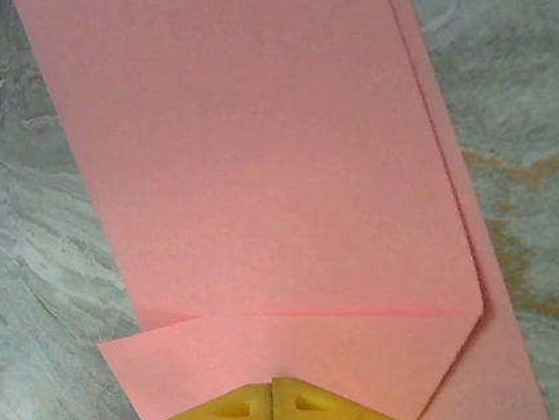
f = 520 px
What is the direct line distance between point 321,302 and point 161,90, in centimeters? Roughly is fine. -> I'd say 5 cm.
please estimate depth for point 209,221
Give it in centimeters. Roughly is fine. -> About 9 cm.
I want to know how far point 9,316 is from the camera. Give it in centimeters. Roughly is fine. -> Maybe 26 cm.
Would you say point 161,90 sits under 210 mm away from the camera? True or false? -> True.
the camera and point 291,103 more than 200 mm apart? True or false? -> False.
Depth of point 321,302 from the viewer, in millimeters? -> That's 79 mm.
